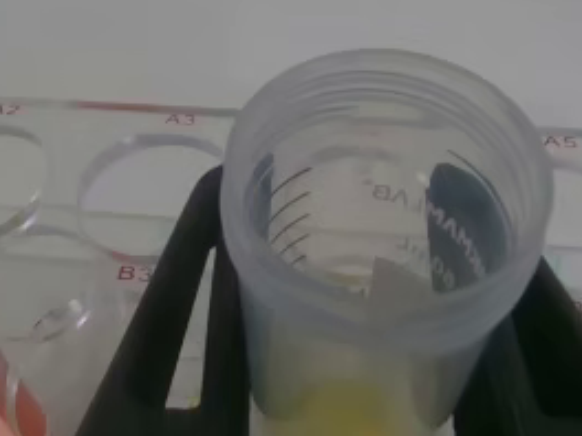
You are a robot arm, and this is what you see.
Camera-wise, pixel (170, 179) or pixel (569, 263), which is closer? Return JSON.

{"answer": "pixel (569, 263)"}

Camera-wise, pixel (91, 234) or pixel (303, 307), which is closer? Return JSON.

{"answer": "pixel (303, 307)"}

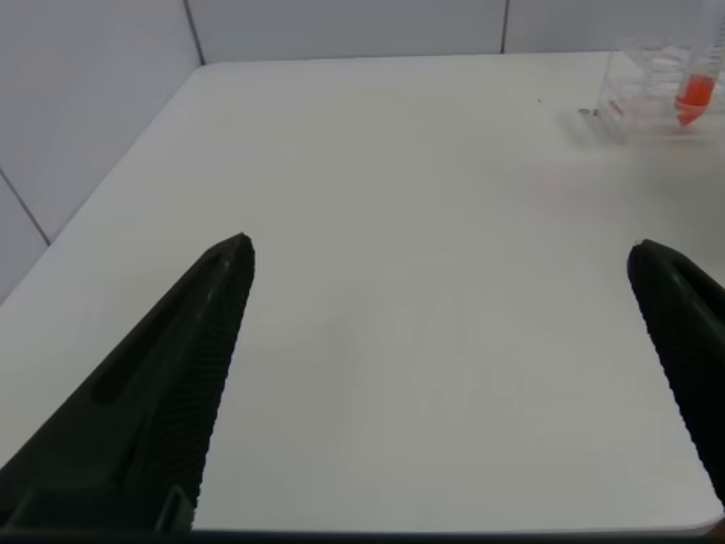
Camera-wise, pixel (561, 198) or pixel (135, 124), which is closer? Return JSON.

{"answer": "pixel (561, 198)"}

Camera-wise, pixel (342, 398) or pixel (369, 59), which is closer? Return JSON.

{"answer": "pixel (342, 398)"}

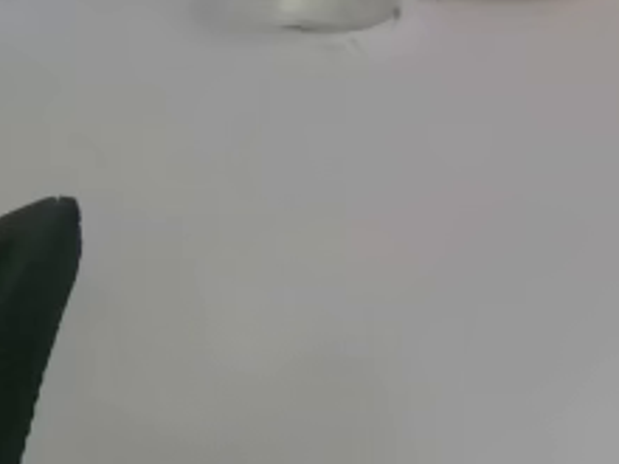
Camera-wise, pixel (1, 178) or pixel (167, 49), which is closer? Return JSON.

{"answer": "pixel (1, 178)"}

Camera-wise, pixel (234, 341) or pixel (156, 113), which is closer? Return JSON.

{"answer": "pixel (234, 341)"}

